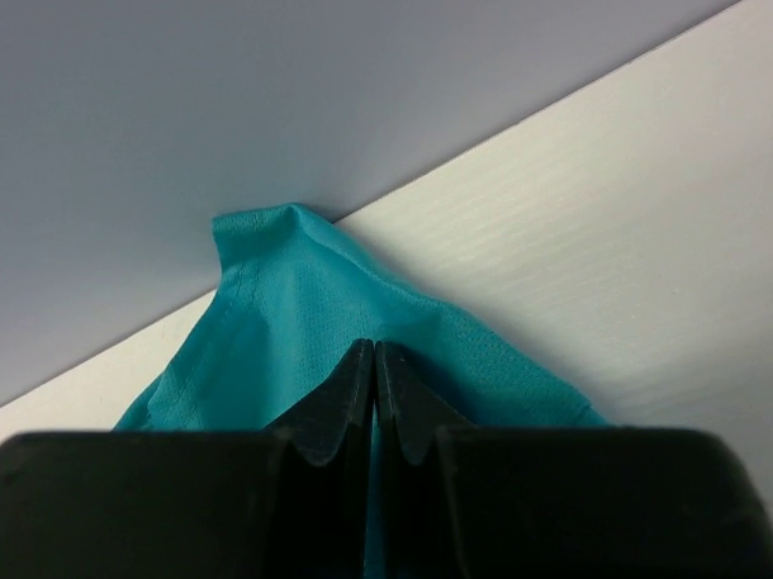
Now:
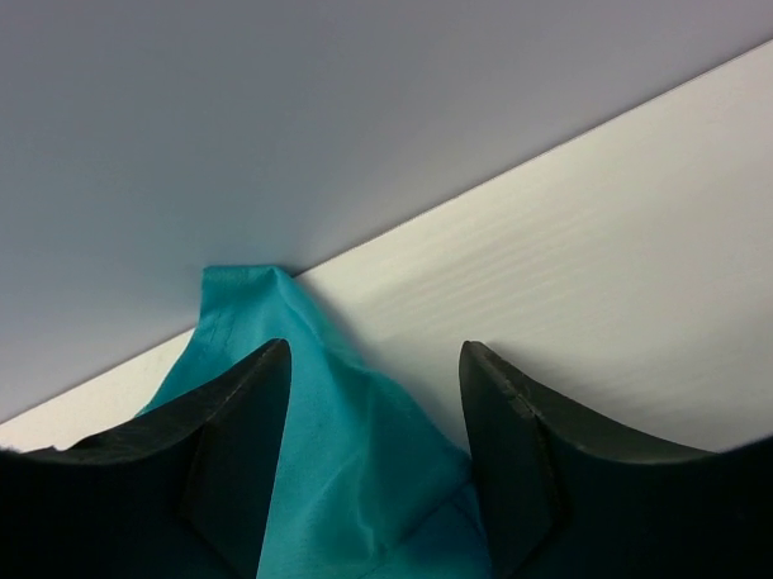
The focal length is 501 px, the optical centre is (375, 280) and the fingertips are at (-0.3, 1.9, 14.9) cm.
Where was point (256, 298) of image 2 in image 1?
[280, 242]
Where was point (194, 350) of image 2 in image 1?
[219, 306]
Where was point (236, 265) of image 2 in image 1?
[249, 209]
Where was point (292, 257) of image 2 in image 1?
[323, 200]
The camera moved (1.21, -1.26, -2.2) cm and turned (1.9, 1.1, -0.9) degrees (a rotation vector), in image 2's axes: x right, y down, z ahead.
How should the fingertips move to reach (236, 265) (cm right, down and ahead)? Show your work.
Same point in image 1: (249, 209)
Lens distortion: small
With the camera's turn undone = (249, 209) rotated by (-1.9, -1.1, 0.9) degrees = (240, 224)
Parallax in y = 224 - 265 = -41 px
Pixels from centre = 224 - 280 = -56 px
Depth = (focal length · move down - pixels from centre · move ahead) / parallax = (501 · (-1.26) - (-56) · (-2.2)) / (-41) = (-631.26 - 123.2) / (-41) = -754.46 / (-41) = 18.4 cm
Right of the camera = (x - centre x) · depth / focal length = (236 - 375) · 18.4 / 501 = -5.1 cm
Down from the camera = (y - centre y) · depth / focal length = (265 - 280) · 18.4 / 501 = -0.6 cm
Offset = (right, down, depth) - fingertips = (-5.1, -0.6, 18.4) - (-0.3, 1.9, 14.9) = (-4.8, -2.5, 3.5) cm
Would closing now pinch that exact spot? no
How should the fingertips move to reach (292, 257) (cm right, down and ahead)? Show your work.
Same point in image 1: (323, 200)
Lens distortion: small
With the camera's turn undone = (323, 200) rotated by (-1.9, -1.1, 0.9) degrees = (315, 216)
Parallax in y = 216 - 257 = -41 px
Pixels from centre = 216 - 280 = -64 px
Depth = (focal length · move down - pixels from centre · move ahead) / parallax = (501 · (-1.26) - (-64) · (-2.2)) / (-41) = (-631.26 - 140.8) / (-41) = -772.06 / (-41) = 18.8 cm
Right of the camera = (x - centre x) · depth / focal length = (292 - 375) · 18.8 / 501 = -3.1 cm
Down from the camera = (y - centre y) · depth / focal length = (257 - 280) · 18.8 / 501 = -0.9 cm
Offset = (right, down, depth) - fingertips = (-3.1, -0.9, 18.8) - (-0.3, 1.9, 14.9) = (-2.8, -2.8, 3.9) cm
Would closing now pinch that exact spot? no
